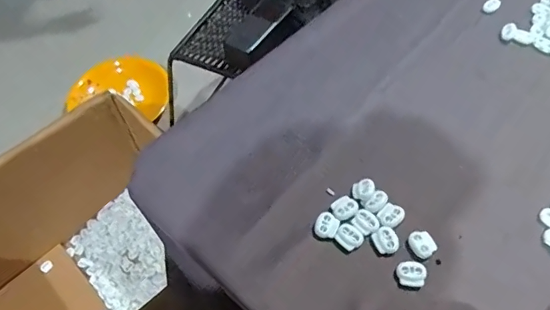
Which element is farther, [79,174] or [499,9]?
[79,174]

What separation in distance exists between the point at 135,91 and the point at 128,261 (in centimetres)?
47.8

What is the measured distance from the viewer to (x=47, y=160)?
2.625 ft

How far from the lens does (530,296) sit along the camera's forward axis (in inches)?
13.66

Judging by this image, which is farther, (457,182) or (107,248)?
(107,248)

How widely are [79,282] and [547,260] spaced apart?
934 mm

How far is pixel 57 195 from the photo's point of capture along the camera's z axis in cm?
87.9

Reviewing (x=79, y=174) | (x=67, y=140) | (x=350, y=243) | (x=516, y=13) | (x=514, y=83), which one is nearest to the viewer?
(x=350, y=243)

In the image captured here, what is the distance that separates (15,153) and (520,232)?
727mm

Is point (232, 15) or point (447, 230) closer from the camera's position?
point (447, 230)

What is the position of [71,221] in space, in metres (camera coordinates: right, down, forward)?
(-0.418, 0.136, 0.942)

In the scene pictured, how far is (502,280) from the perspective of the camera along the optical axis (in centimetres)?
35.5

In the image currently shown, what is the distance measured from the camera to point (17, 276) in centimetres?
92.2

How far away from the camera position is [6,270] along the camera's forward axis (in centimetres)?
89.8

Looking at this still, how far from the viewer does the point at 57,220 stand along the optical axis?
3.006 ft

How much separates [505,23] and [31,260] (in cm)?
92.6

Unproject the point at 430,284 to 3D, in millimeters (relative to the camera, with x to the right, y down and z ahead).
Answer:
(120, 100, 355)

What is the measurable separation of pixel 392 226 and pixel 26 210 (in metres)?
0.73

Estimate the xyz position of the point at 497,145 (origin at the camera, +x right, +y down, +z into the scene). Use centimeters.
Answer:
(20.5, -0.9, 42.3)

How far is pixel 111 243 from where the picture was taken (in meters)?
0.94

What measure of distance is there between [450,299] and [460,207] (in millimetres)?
81

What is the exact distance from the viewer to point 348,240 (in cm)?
37.4

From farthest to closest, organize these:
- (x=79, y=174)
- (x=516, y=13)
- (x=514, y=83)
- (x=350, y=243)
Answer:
(x=79, y=174)
(x=516, y=13)
(x=514, y=83)
(x=350, y=243)
